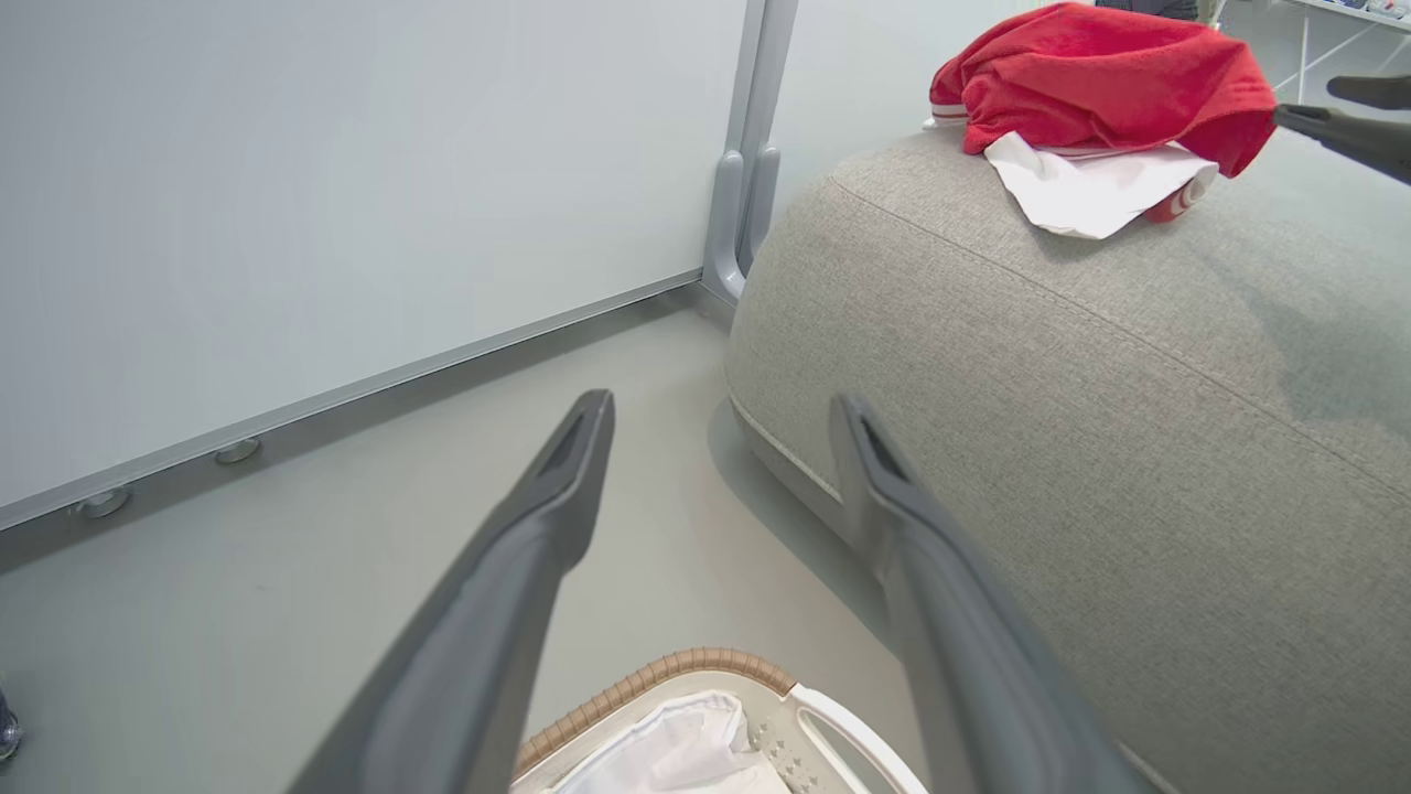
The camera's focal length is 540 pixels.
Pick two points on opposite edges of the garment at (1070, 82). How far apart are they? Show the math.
Real span ≈ 21.9 cm
Edges: (939, 71), (1276, 101)
Apparent span = √((1276 − 939)² + (101 − 71)²) = 338 px
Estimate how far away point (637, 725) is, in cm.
29.2
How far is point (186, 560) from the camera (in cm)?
42.1
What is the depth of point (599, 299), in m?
0.653
